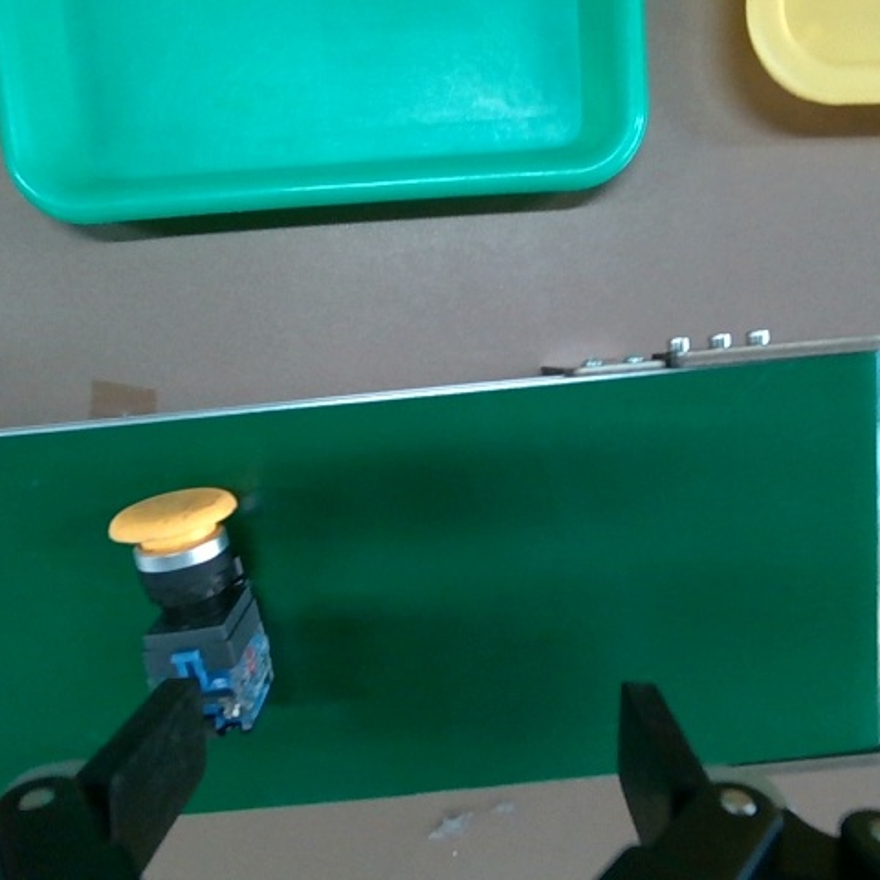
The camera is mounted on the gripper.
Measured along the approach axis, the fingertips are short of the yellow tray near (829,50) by 15.3 cm.
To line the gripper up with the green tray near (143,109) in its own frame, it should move 12.3 cm to the left and 18.4 cm up.
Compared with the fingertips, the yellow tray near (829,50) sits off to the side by 16.4 cm to the right.
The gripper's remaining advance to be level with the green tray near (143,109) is 15.5 cm.
